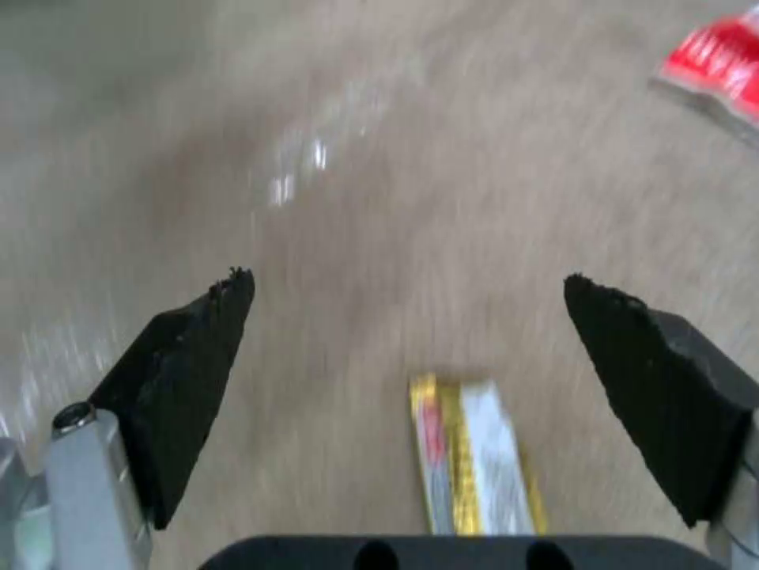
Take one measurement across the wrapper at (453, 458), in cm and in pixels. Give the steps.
Real size ≈ 6.1 cm
Opposite edges: (419, 464), (518, 448)
Size in pixels = √((518 - 419)² + (464 - 448)²) = 100 px
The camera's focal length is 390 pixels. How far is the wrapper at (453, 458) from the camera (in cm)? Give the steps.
Distance from the camera = focal length × real size / size in pixels = 390 × 6.1 / 100 = 23.8 cm
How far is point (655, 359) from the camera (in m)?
0.088
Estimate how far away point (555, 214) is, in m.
0.353
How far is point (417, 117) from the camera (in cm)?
40.9
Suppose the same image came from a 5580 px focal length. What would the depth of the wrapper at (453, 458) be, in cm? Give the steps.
Distance from the camera = focal length × real size / size in pixels = 5580 × 6.1 / 100 = 340.4 cm
